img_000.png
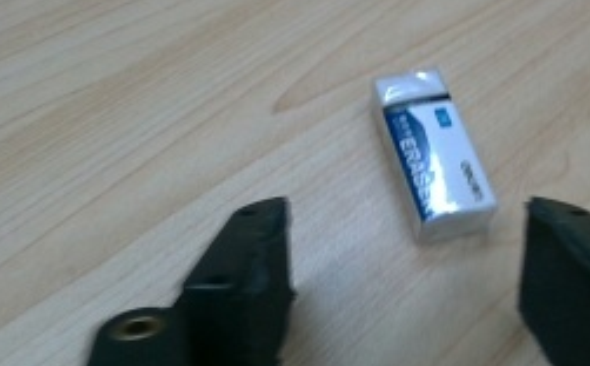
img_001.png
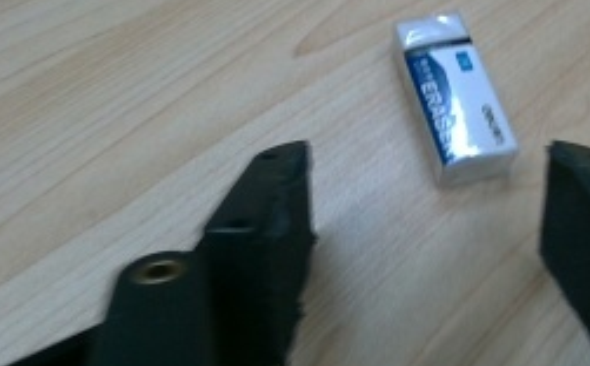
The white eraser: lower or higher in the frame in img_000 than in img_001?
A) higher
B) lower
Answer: B) lower
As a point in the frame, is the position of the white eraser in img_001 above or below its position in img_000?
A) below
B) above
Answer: B) above
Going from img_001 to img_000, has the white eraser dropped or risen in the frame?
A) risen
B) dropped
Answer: B) dropped
